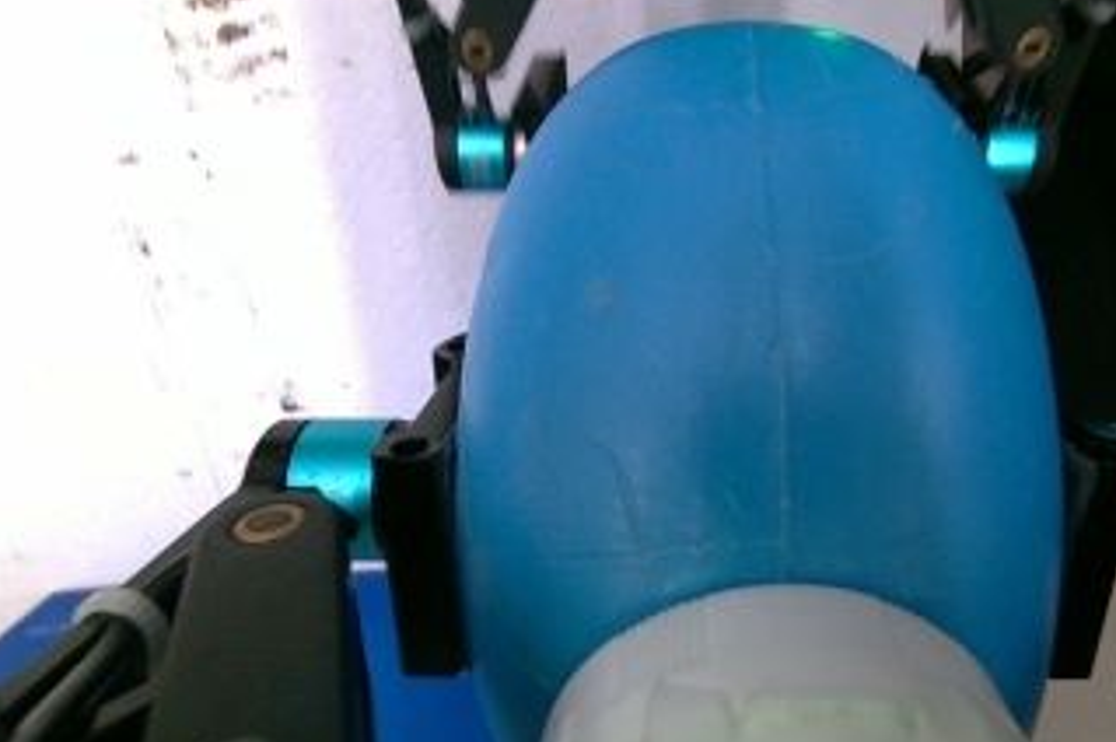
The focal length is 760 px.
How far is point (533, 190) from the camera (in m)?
0.08
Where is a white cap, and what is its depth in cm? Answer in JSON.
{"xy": [781, 684], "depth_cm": 5.4}
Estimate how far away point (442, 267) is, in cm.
27.8
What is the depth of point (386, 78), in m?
0.26
